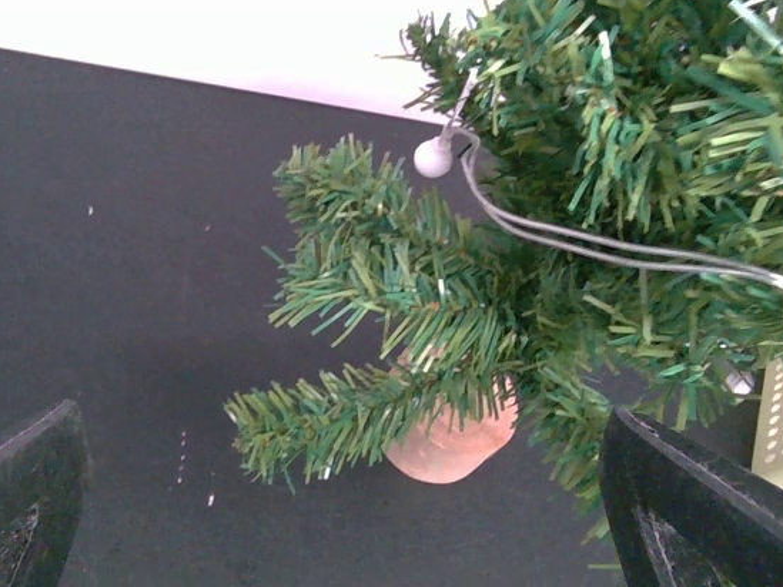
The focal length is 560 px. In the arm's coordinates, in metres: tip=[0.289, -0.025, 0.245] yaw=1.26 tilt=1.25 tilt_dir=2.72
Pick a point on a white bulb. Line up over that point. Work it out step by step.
White bulb: pixel (434, 153)
Going straight down, the gripper lands: below the image
Offset right in the image ≈ 0.044 m
Offset up in the image ≈ 0.140 m
Image right, in the arm's axes = (cos(yaw), sin(yaw)) = (cos(1.26), sin(1.26)) = (0.306, 0.952)
Image up, in the arm's axes = (-sin(yaw), cos(yaw)) = (-0.952, 0.306)
Move = offset right · image right + offset up · image up = 0.044 · (0.306, 0.952) + 0.140 · (-0.952, 0.306) = (-0.120, 0.085) m
New position = tip + move = (0.289, -0.025) + (-0.120, 0.085) = (0.169, 0.060) m
Length of the move = √((-0.120)² + 0.085²) = 0.147 m
Already lined up (within 0.02 m)? 0.147 ≥ 0.02, so no
